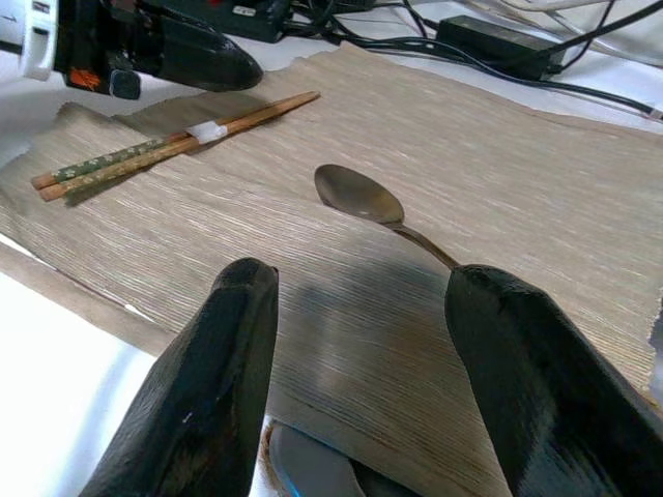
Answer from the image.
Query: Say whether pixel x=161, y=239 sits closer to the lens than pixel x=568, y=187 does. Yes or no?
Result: yes
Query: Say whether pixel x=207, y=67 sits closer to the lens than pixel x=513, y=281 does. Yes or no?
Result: no
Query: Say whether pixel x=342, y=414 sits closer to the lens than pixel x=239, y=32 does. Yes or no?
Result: yes
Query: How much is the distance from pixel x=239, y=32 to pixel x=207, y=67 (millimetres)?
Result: 239 mm
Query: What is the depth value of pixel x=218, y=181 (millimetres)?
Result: 231 mm
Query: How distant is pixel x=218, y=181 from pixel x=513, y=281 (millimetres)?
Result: 183 mm
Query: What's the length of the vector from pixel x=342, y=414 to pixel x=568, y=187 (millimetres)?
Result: 221 mm
